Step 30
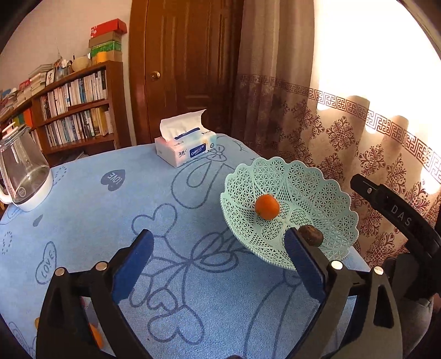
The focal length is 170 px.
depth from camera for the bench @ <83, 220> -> Around 22.5 cm.
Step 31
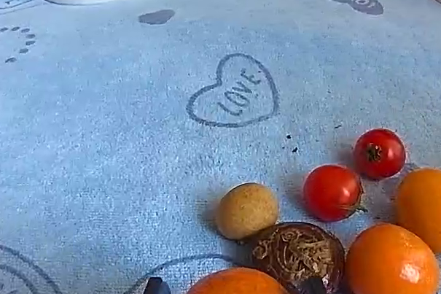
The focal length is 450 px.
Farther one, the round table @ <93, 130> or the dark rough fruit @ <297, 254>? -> Looks like the round table.
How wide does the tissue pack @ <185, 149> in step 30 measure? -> Something like 13.4 cm.
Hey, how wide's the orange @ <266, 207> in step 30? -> 3.6 cm wide.
